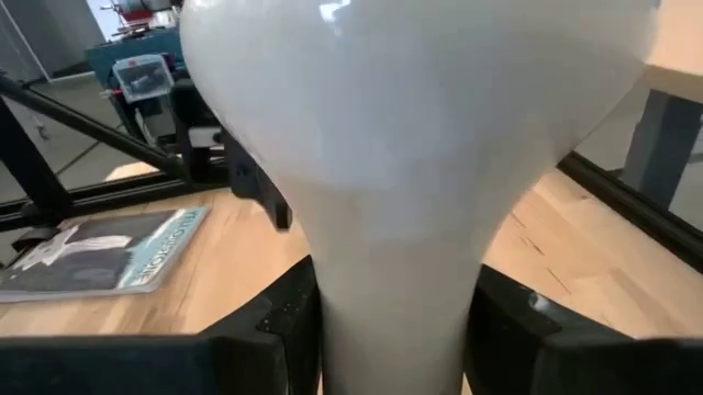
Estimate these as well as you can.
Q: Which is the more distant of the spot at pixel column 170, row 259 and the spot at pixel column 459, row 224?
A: the spot at pixel column 170, row 259
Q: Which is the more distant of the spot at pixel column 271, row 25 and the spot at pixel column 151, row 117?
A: the spot at pixel column 151, row 117
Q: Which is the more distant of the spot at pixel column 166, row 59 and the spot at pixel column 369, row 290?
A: the spot at pixel column 166, row 59
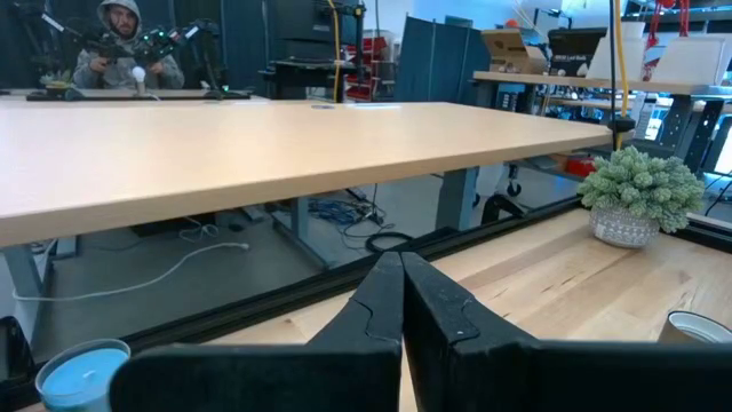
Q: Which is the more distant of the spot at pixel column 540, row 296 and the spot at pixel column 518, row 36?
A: the spot at pixel column 518, row 36
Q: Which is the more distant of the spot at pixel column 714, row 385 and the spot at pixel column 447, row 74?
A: the spot at pixel column 447, row 74
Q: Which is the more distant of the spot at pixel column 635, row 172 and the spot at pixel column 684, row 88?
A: the spot at pixel column 684, row 88
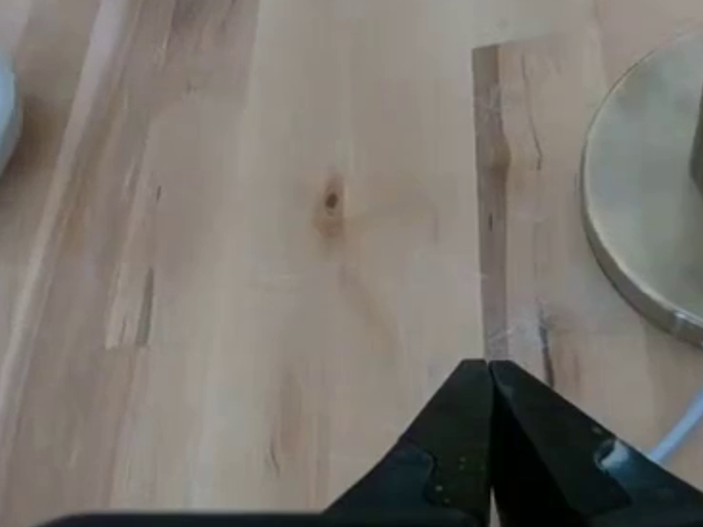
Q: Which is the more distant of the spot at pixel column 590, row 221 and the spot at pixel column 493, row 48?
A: the spot at pixel column 493, row 48
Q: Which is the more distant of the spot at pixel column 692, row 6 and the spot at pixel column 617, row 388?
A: the spot at pixel column 692, row 6
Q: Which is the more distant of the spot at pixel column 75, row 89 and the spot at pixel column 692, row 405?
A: the spot at pixel column 75, row 89
